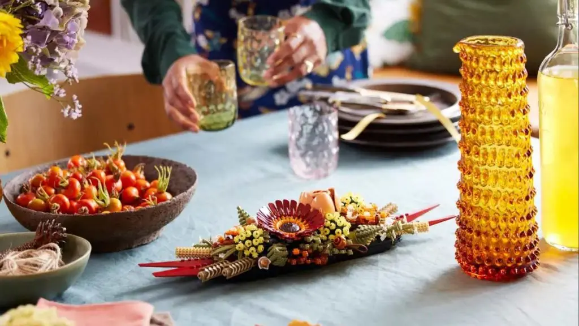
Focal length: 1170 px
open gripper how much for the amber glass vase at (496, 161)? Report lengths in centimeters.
8.0 cm
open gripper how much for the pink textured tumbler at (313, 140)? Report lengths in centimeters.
6.8 cm
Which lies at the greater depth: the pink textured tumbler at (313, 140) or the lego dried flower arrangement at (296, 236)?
The pink textured tumbler
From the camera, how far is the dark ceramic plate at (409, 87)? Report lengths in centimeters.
192.8 cm
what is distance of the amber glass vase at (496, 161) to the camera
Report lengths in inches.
51.6 in
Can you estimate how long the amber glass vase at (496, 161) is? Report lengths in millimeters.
275 mm
